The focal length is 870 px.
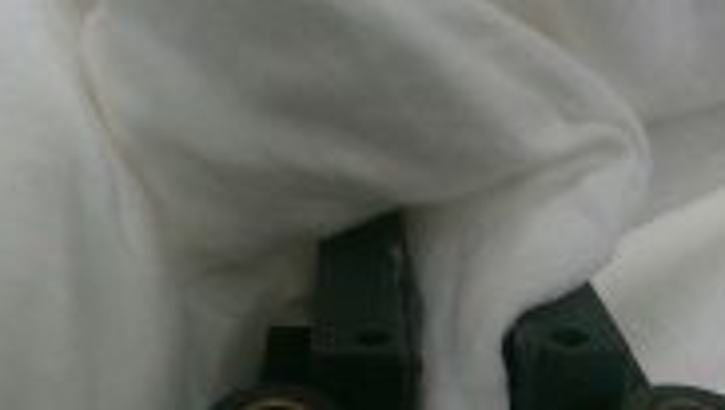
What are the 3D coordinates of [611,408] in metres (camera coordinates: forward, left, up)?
(0.076, -0.022, -0.018)

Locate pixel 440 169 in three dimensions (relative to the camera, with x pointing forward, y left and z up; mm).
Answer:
(93, -8, 4)

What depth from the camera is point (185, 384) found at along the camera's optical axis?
0.103 m

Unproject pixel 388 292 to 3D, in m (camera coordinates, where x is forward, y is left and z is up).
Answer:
(0.086, -0.003, -0.009)

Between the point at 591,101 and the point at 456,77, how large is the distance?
0.016 meters

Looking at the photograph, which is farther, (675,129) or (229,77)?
(675,129)

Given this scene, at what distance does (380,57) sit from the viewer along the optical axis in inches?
3.52

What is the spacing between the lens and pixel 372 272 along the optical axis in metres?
0.090

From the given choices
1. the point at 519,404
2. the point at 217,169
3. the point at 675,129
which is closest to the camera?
the point at 519,404

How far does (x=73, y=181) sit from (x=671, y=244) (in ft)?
0.282

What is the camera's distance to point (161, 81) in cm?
9.9

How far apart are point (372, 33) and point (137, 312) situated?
0.043 m

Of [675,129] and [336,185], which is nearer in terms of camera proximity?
[336,185]

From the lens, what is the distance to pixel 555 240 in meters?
0.088

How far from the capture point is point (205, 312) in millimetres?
110

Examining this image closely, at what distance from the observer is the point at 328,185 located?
95 mm

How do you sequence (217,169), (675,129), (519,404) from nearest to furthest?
(519,404)
(217,169)
(675,129)

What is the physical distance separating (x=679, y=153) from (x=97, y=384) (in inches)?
3.34

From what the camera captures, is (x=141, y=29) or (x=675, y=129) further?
(x=675, y=129)

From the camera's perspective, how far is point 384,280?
0.290 feet

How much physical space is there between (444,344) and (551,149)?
0.078 feet

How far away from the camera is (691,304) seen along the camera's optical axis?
124 mm
